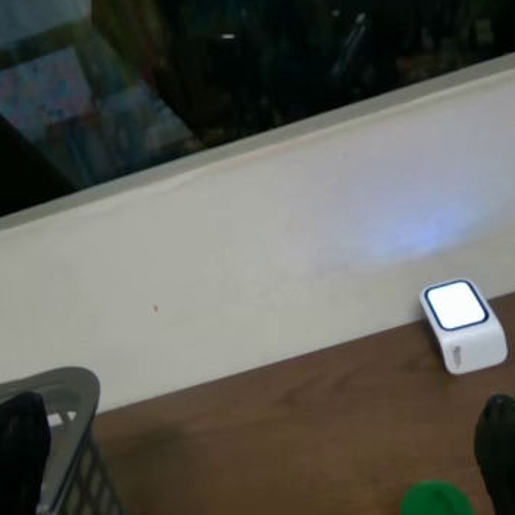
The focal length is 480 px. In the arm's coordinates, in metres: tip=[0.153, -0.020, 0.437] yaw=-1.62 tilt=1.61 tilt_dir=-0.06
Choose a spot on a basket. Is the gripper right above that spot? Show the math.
Basket: pixel (80, 492)
Going straight down, the gripper lands: below the picture
Offset right in the picture ≈ -0.212 m
Offset up in the picture ≈ 0.199 m
Picture right, in the arm's axes = (cos(yaw), sin(yaw)) = (cos(-1.62), sin(-1.62)) = (-0.049, -0.999)
Picture up, in the arm's axes = (-sin(yaw), cos(yaw)) = (0.999, -0.049)
Move = offset right × picture right + offset up × picture up = -0.212 × (-0.049, -0.999) + 0.199 × (0.999, -0.049) = (0.209, 0.202) m
Goal = tip + move = (0.153, -0.020) + (0.209, 0.202) = (0.362, 0.182) m
Length of the move = √(0.209² + 0.202²) = 0.291 m
Lined up (within 0.02 m)? 0.291 ≥ 0.02, so no
